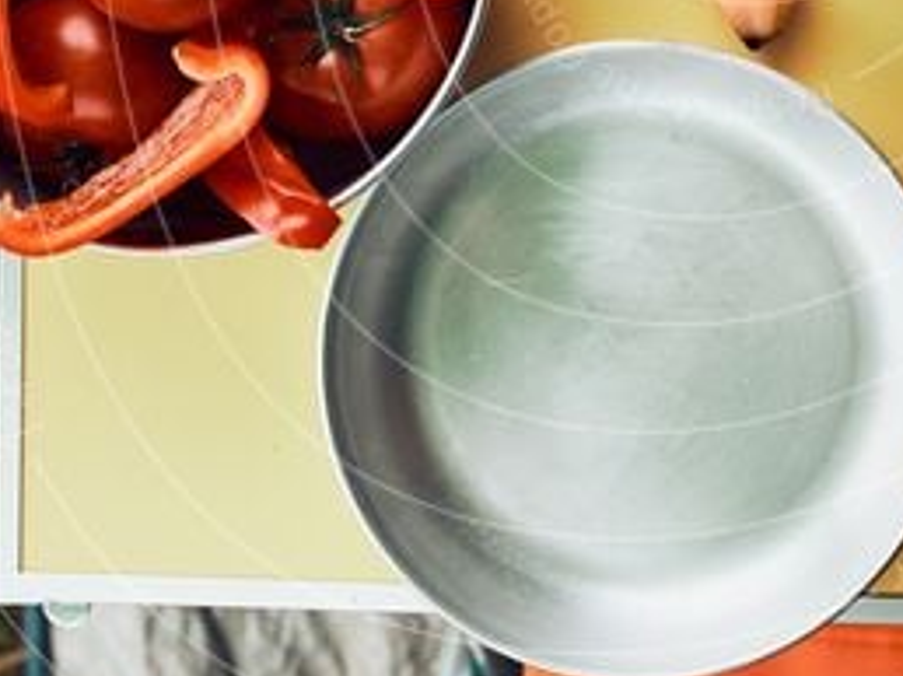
pixel (400, 653) camera depth = 1.487m
distance the empty metal plate located at (638, 366) to pixel (400, 653) = 0.449m
the empty metal plate located at (638, 366) depth estimate = 1.100m
pixel (841, 176)–pixel (110, 78) distance = 0.237m
pixel (694, 345) distance to camera = 1.101m
distance camera to pixel (841, 176) = 1.086m
pixel (110, 78) depth estimate = 1.052m
